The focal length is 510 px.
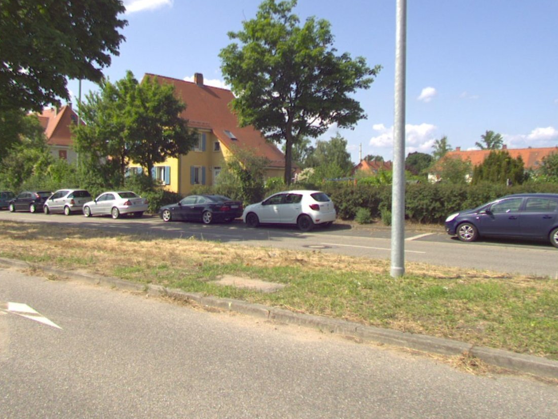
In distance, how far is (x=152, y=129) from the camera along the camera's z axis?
30670 millimetres

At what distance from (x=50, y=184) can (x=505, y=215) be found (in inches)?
1156

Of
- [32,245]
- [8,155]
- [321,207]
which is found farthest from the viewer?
[8,155]

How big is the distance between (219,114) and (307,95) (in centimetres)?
2355

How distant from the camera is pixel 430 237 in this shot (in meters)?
17.3

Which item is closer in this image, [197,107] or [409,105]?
[409,105]

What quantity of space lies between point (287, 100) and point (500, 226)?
13.3m

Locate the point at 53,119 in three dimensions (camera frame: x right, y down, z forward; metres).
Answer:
(-26.85, -10.40, 57.35)

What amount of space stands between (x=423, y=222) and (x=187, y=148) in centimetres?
1740

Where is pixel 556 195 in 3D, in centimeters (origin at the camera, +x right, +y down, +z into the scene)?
(772, -43, 1513)

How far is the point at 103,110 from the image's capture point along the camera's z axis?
30.2 m

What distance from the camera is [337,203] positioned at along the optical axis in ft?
71.8

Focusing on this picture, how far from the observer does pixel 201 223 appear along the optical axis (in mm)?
22757

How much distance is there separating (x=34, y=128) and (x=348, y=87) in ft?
117

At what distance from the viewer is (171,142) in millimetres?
31808

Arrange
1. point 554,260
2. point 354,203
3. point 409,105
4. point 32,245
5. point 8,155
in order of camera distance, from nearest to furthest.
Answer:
point 409,105 → point 32,245 → point 554,260 → point 354,203 → point 8,155

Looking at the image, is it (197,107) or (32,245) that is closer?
(32,245)

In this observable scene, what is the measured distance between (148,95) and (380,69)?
44.7ft

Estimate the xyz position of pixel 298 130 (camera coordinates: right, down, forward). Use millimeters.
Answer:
(963, -3830, 25316)

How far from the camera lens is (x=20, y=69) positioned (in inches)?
533

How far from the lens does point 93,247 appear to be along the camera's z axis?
10208 mm

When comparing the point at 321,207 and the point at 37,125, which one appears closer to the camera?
the point at 321,207

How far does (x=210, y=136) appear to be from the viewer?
42484 millimetres
